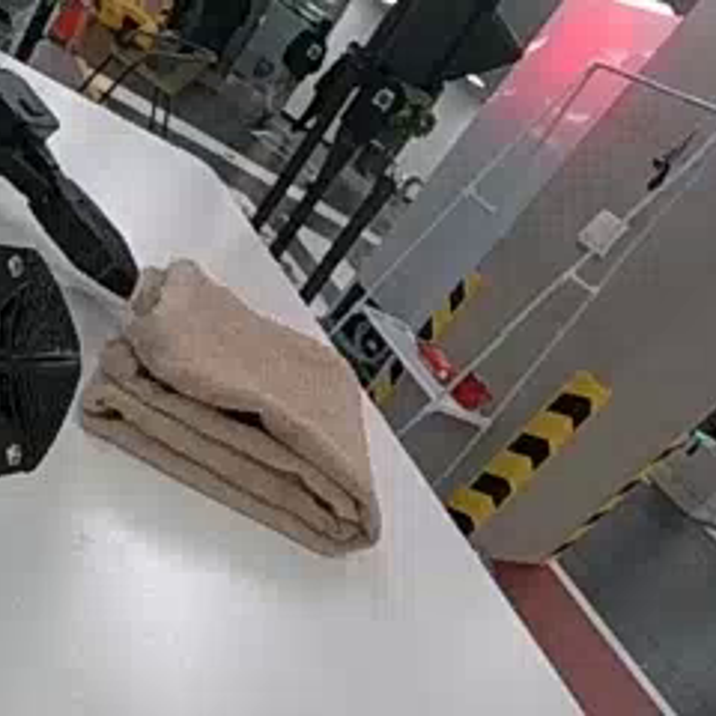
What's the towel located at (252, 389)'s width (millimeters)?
165 millimeters or so.
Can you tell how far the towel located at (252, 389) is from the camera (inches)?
Its depth is about 14.4 inches.
